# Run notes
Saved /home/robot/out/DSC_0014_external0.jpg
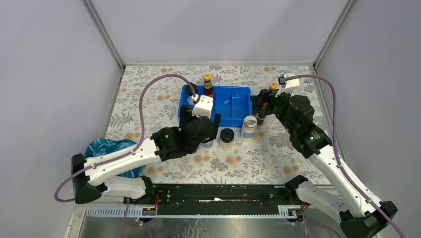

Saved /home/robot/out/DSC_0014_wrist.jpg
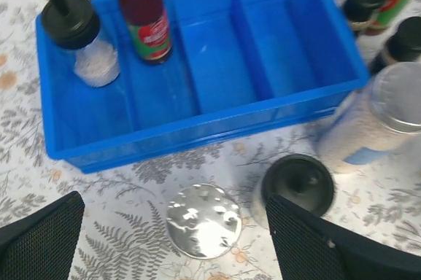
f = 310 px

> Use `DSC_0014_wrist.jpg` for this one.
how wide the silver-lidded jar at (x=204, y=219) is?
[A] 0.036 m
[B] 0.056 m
B
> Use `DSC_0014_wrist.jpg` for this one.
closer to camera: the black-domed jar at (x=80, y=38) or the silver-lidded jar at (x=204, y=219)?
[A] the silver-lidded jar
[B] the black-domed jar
A
